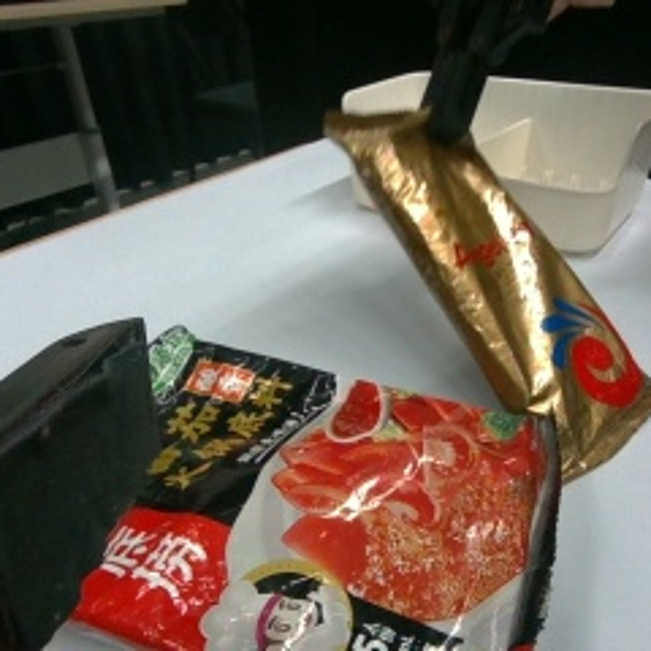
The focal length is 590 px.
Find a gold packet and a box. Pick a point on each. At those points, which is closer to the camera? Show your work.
Gold packet: pixel (562, 372), depth: about 26.4 cm
Box: pixel (565, 136), depth: about 50.6 cm
Compare the depths: 26.4 < 50.6
Closer: gold packet
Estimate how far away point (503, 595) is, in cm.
17.1
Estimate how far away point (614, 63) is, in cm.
99.9
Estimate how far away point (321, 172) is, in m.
0.606
